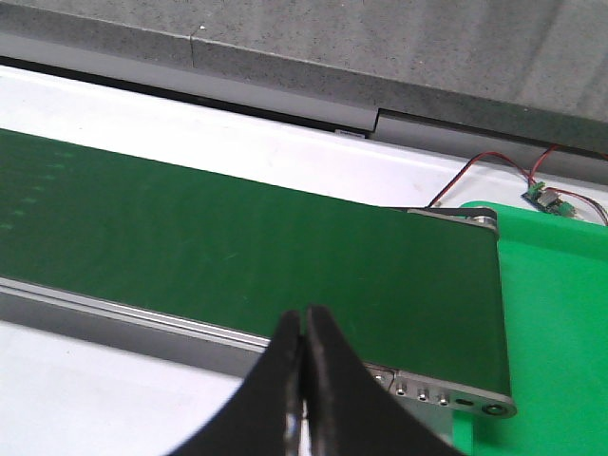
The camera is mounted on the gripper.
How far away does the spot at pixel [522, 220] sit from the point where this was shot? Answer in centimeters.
~45.7 centimeters
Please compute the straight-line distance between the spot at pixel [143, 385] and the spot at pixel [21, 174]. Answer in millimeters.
~205 millimeters
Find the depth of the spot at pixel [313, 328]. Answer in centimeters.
~10.0 centimeters
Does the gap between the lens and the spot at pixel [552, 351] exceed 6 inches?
Yes
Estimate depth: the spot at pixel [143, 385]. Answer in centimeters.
~35.1 centimeters
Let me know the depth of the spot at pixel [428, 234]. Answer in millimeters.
~385 millimeters
